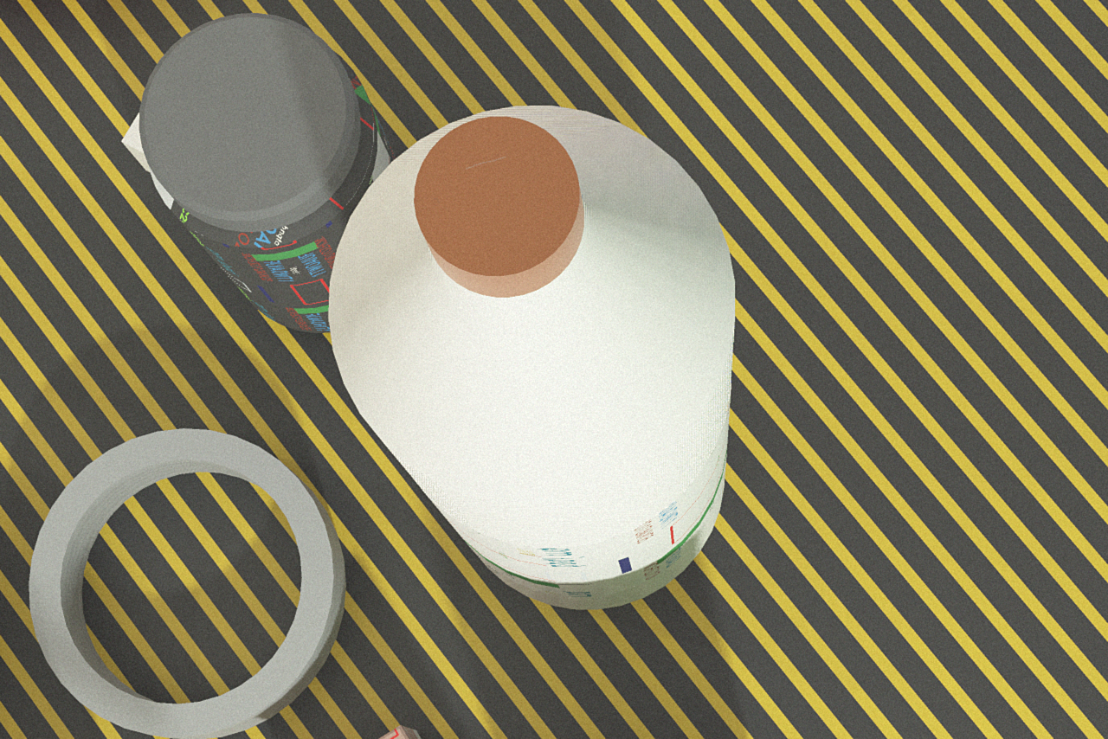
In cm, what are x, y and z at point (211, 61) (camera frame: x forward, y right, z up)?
(58.8, -9.3, 8.4)

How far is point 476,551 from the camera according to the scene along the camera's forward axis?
2.047 ft

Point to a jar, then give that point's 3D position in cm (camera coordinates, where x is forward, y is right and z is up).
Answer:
(263, 156), at (58.1, -7.8, 5.8)

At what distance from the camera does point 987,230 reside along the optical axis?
698mm

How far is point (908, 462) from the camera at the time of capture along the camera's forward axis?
2.245ft

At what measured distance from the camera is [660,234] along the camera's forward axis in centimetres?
43.6

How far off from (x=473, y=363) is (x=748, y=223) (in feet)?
0.973

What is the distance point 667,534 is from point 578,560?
0.032 meters

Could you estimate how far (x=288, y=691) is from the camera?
66.5 centimetres

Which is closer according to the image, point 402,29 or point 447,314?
point 447,314

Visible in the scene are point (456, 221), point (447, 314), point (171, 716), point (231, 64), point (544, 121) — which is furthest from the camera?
point (171, 716)

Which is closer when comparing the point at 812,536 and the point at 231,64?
the point at 231,64

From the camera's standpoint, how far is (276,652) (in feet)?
2.170

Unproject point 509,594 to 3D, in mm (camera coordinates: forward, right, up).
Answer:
(684, -14, -71)

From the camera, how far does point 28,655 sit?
69.1cm

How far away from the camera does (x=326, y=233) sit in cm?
60.3

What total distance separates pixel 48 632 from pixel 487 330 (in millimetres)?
305
